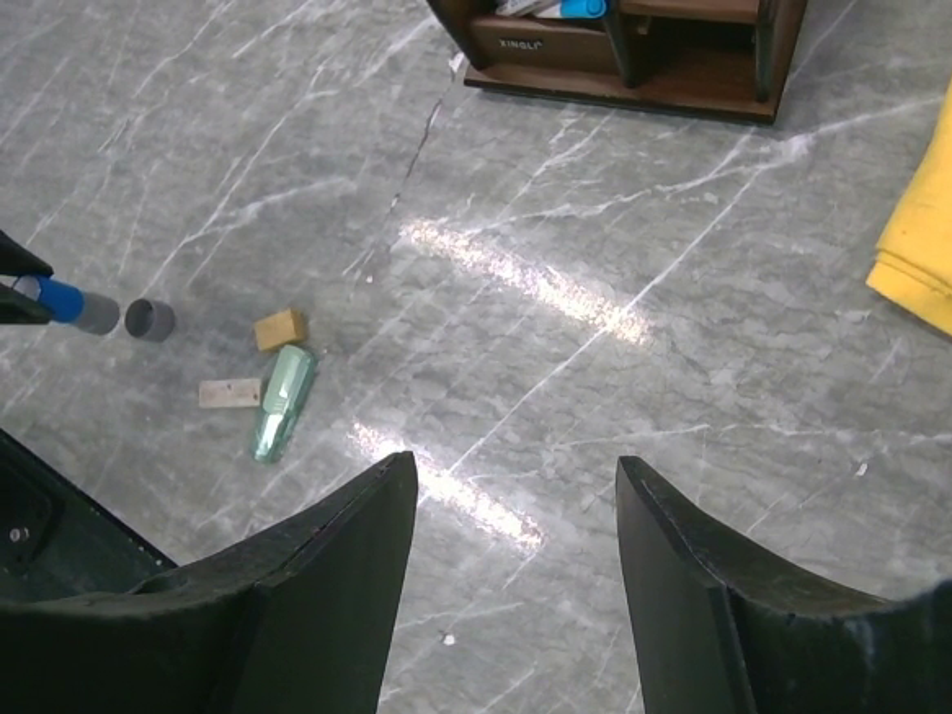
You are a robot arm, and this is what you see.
(1) In order to align with the wooden organiser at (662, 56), should the arm translate left or right?
Solution: Right
(2) How far is the wooden organiser from me, looking through this camera? A rough figure will do.
Solution: Approx. 0.38 m
